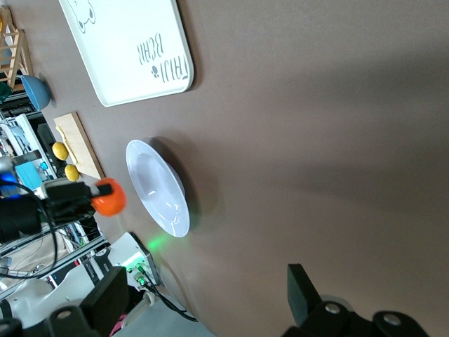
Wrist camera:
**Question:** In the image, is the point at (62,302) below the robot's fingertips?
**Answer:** Yes.

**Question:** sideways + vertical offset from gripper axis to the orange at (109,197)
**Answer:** The gripper should go 0.213m to the left and 0.036m down.

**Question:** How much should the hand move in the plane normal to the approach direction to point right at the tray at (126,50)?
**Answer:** The in-plane displacement from the gripper axis to the tray at (126,50) amounts to 0.159m to the left and 0.230m up.

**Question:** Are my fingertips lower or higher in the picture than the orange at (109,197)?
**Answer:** The fingertips are lower in the picture.

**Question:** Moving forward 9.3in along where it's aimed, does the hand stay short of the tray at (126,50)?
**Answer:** Yes

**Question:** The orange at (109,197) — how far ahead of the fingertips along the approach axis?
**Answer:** 0.360m in the pointing direction.

